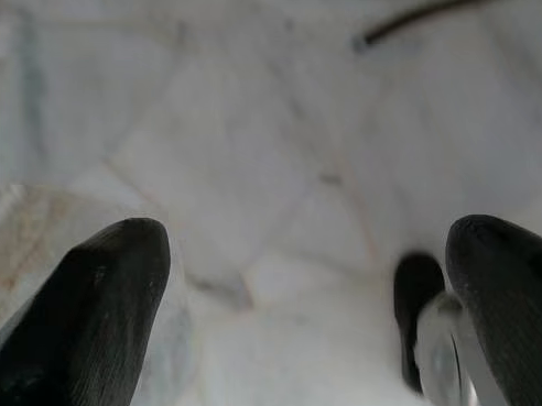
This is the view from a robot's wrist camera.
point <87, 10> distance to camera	86.6 centimetres
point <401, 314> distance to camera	62.8 centimetres
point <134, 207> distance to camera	78.3 centimetres
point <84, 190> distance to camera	81.5 centimetres
